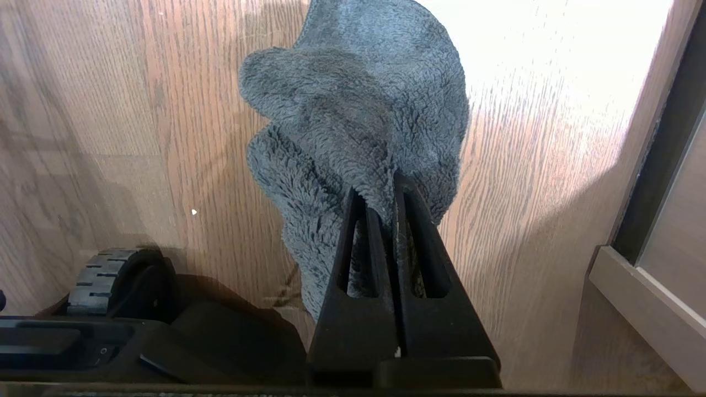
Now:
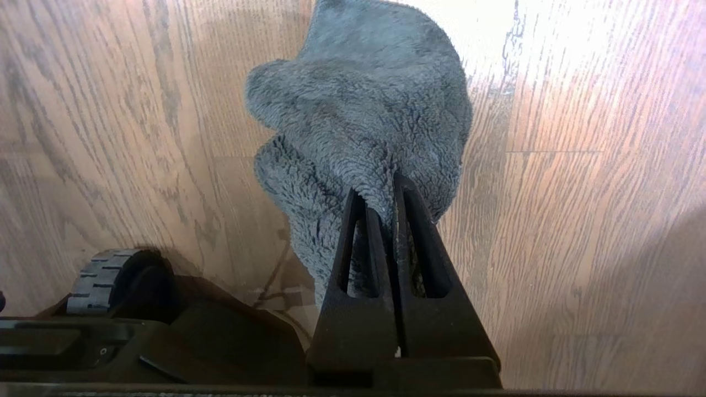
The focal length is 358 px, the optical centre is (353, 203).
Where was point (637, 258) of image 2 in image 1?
[494, 266]
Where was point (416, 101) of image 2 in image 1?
moved
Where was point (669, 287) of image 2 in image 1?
[529, 296]
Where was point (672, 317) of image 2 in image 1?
[535, 326]
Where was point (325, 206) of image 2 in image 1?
moved
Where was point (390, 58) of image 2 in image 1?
moved
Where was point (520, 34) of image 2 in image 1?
hidden
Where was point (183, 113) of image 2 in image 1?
[31, 108]
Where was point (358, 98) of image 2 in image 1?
moved
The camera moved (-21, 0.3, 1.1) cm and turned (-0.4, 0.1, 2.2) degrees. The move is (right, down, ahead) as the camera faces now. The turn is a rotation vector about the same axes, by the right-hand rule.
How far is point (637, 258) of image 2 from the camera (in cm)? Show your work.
In image 1: (494, 266)
Lens distortion: small
Corrected for the turn = (494, 266) rotated by (0.4, -0.1, -2.2) degrees = (495, 258)
Disparity in x = 495 - 637 = -142 px
Pixels from centre = 495 - 353 = 142 px
Depth = (focal length * move right - pixels from centre * move ahead) / disparity = (358 * (-21) - 142 * 1.1) / (-142) = (-7518 - 156.2) / (-142) = -7674.2 / (-142) = 54.0 cm
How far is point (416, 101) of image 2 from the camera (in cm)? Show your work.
In image 1: it moved, so can't triangulate
Depth ~ 14.8 cm
